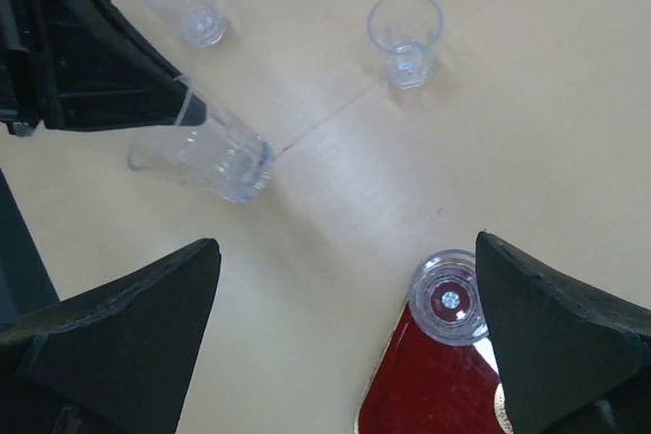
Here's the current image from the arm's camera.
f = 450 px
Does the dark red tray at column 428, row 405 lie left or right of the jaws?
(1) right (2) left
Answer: 1
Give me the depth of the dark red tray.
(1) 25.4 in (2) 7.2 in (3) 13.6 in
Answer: 3
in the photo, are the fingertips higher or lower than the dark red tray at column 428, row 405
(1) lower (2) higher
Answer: 2
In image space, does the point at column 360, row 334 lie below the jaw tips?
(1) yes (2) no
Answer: 1
